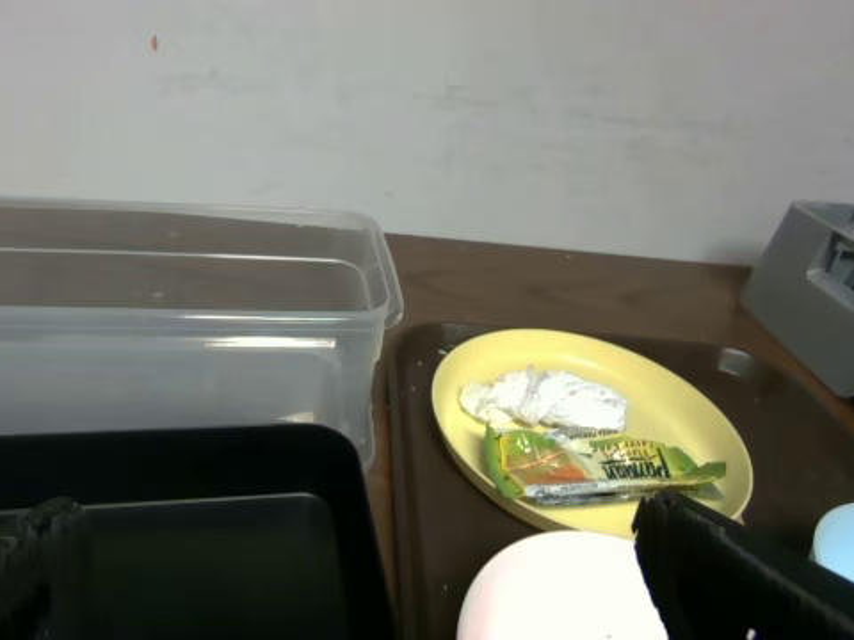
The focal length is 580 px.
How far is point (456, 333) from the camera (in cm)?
44.4
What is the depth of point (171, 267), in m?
0.386
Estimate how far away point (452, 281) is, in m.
0.529
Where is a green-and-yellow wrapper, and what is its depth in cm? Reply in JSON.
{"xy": [552, 472], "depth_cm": 31.1}
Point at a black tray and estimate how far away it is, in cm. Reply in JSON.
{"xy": [821, 473], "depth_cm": 35.1}
